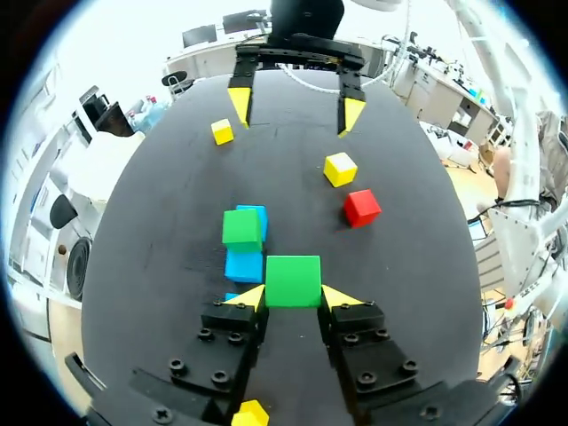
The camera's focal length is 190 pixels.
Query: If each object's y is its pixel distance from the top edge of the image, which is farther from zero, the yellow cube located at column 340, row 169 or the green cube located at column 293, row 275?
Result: the green cube
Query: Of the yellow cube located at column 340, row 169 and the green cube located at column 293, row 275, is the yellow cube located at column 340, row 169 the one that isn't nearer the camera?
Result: yes
